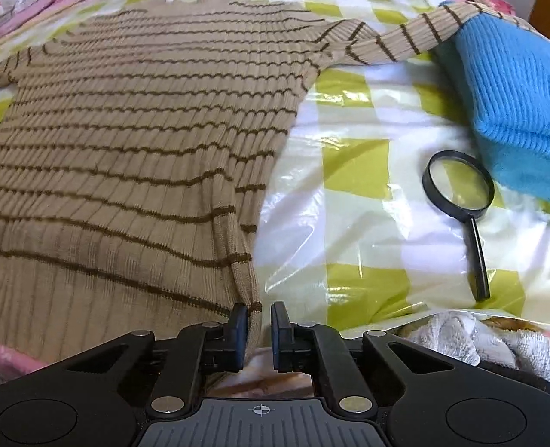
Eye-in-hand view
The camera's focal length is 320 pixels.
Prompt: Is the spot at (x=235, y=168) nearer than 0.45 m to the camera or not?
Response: yes

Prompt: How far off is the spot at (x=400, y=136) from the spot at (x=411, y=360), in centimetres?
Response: about 23.0 cm

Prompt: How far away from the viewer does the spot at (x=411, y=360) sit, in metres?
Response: about 0.075 m

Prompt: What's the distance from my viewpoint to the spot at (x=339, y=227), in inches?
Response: about 8.2 in

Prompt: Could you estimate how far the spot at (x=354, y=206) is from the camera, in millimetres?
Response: about 219 mm

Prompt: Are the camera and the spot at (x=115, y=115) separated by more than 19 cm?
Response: yes

